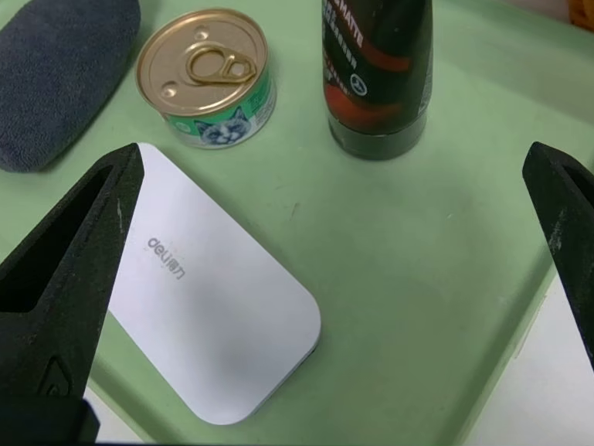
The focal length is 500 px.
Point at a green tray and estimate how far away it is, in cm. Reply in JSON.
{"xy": [405, 236], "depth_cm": 22.4}
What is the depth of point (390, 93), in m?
0.182
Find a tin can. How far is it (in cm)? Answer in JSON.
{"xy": [203, 76], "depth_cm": 24.0}
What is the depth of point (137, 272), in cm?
20.2
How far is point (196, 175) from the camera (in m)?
0.256
